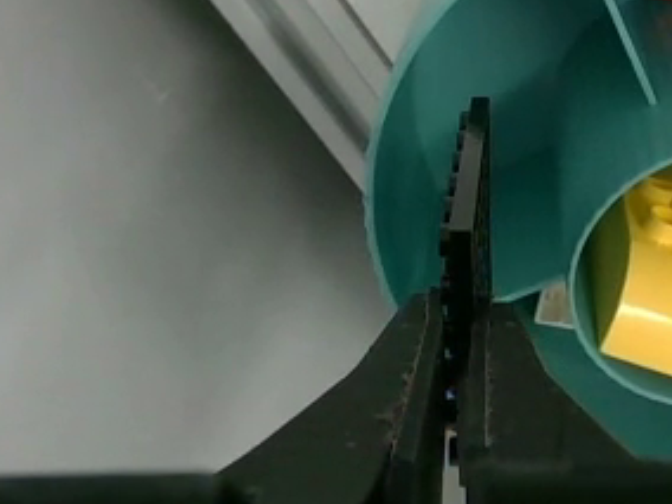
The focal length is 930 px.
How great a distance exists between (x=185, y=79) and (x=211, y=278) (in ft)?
0.294

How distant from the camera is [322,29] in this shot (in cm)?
31.6

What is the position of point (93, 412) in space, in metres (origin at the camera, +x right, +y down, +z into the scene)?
(-0.065, 0.044, 0.271)

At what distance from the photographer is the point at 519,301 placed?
0.864 feet

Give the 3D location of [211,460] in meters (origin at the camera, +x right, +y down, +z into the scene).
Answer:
(-0.037, 0.065, 0.304)

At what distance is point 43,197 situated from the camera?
0.292 metres

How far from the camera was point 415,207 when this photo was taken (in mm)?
240

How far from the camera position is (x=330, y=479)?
81 mm

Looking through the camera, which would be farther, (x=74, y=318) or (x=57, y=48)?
(x=57, y=48)

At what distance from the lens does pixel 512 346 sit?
119 mm

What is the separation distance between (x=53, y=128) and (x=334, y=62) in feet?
0.304

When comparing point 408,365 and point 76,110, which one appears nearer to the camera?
point 408,365

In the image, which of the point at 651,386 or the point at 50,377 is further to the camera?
the point at 50,377

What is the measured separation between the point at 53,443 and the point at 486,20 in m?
0.158

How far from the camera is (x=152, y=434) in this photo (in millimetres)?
287

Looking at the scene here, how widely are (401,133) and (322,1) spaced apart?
8.4 centimetres

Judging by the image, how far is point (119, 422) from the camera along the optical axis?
0.278 metres

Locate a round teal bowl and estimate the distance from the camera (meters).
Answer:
(450, 43), 0.250 meters
